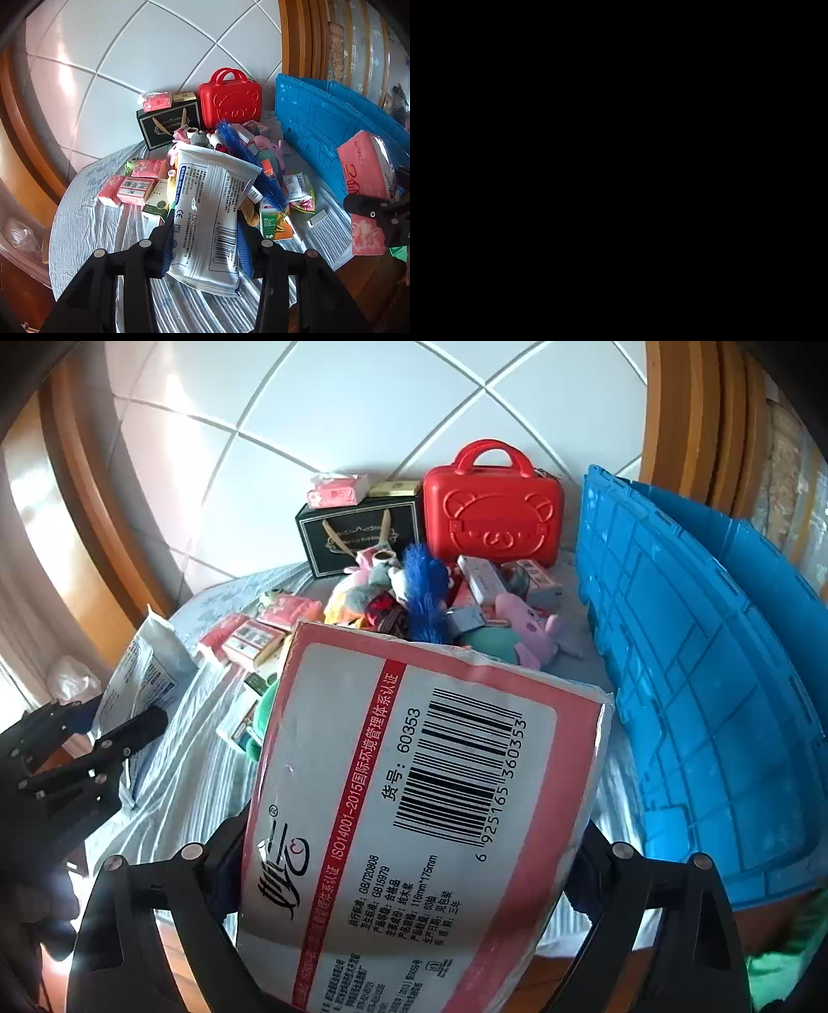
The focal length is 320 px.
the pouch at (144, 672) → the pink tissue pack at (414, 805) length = 17 centimetres
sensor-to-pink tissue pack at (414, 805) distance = 7 centimetres
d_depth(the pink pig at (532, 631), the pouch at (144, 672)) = 31 centimetres
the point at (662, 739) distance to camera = 24 centimetres
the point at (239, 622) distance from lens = 60 centimetres
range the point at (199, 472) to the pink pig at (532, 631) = 90 centimetres
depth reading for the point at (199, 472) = 56 centimetres
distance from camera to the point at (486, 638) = 42 centimetres
